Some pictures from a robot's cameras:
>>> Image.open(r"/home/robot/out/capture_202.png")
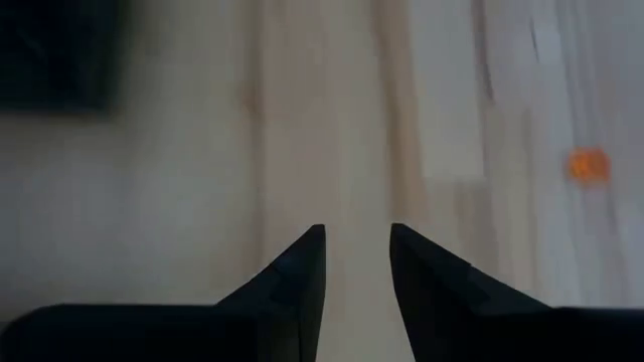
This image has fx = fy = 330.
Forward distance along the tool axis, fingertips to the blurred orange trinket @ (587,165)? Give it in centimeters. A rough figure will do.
12 centimetres.
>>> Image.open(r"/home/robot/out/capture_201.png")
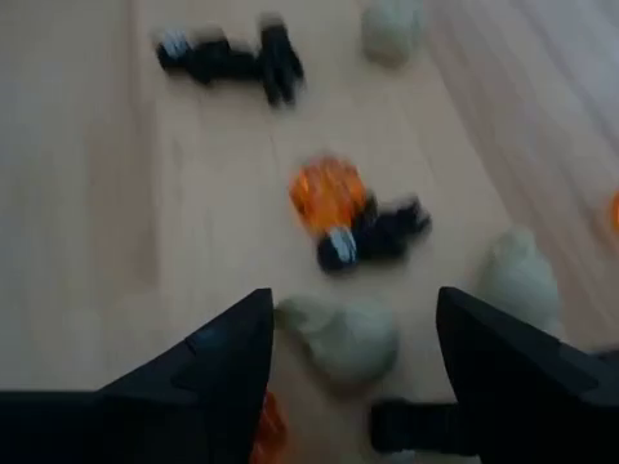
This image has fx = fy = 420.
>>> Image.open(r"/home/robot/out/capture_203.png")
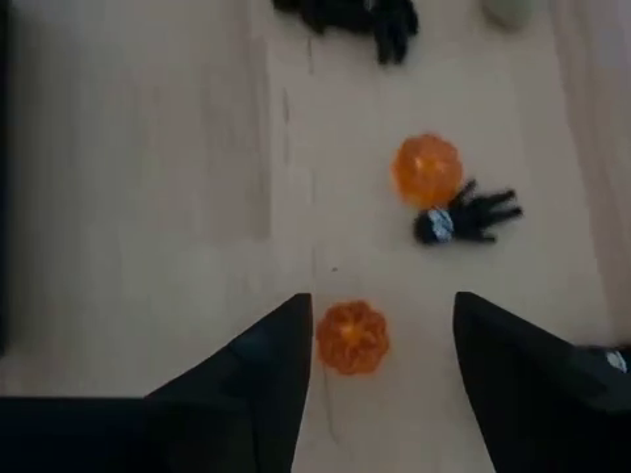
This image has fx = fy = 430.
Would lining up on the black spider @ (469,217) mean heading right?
Yes.
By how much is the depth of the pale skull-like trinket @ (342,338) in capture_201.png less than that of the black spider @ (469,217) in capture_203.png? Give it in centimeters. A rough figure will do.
4 centimetres.
